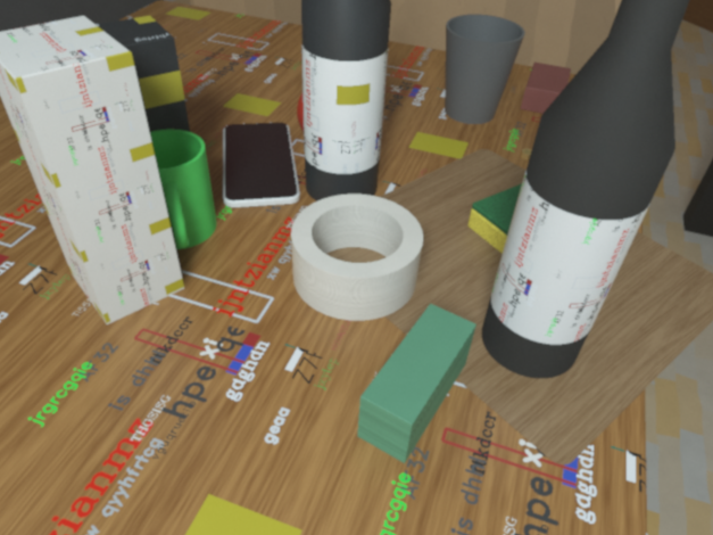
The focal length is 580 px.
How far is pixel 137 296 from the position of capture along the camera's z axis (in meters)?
0.459

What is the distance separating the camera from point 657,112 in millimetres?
301

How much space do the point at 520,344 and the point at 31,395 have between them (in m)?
0.348

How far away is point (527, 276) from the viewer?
1.249 ft

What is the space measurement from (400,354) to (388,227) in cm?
15.3

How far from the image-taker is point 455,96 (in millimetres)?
705

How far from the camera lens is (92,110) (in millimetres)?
357

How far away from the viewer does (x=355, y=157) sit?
1.792 feet

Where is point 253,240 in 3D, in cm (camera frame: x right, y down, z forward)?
(-9.6, -2.5, 53.9)

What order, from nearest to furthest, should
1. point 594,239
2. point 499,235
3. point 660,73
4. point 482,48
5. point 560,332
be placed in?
point 660,73 < point 594,239 < point 560,332 < point 499,235 < point 482,48

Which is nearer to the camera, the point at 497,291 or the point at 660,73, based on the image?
the point at 660,73

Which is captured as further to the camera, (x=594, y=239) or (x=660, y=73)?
(x=594, y=239)

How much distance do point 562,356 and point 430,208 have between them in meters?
0.222

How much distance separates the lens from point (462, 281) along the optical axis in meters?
0.509

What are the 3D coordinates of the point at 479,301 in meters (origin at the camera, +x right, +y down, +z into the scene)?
(0.105, 0.029, 0.492)

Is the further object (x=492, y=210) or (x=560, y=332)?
(x=492, y=210)

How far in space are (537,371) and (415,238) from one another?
140 millimetres

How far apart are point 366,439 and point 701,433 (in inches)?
50.54

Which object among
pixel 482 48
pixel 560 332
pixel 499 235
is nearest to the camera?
pixel 560 332

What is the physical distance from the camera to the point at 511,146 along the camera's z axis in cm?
68.6

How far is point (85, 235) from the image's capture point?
15.76 inches

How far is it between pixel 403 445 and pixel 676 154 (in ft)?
7.769

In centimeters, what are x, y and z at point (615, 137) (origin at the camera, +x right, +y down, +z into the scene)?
(13.7, -6.9, 30.4)
